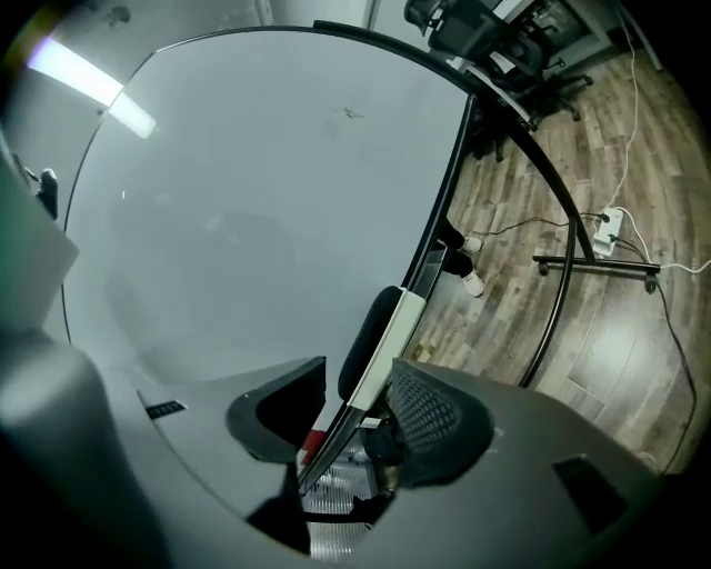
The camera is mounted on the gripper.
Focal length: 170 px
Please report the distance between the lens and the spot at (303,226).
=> 15.8 cm from the camera.
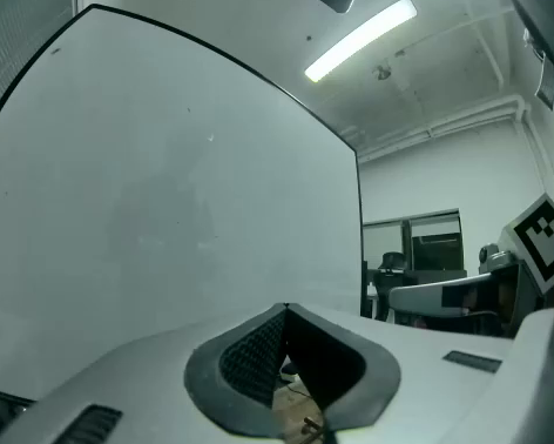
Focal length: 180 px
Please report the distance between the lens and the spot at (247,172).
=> 36.7 cm from the camera.
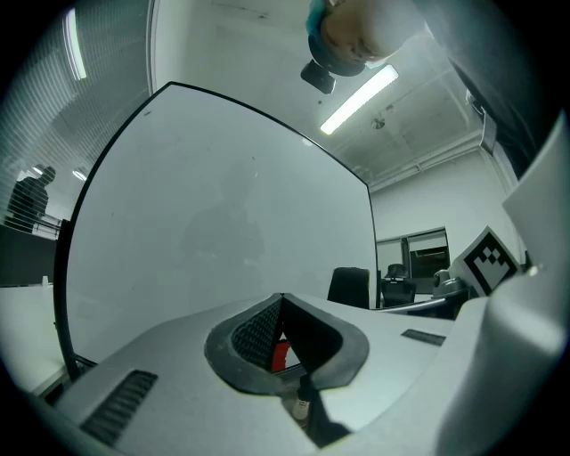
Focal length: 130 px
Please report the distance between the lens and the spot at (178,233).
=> 22.3 cm from the camera.
